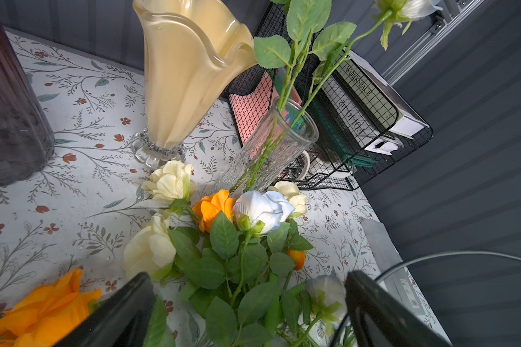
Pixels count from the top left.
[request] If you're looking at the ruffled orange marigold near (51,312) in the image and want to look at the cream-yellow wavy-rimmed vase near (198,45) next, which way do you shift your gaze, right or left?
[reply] Right
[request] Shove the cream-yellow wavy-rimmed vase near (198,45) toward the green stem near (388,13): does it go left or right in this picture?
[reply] Right
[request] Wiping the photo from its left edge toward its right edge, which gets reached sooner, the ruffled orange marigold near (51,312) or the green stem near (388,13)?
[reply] The ruffled orange marigold
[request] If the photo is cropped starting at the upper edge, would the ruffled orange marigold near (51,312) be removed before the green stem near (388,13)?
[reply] No
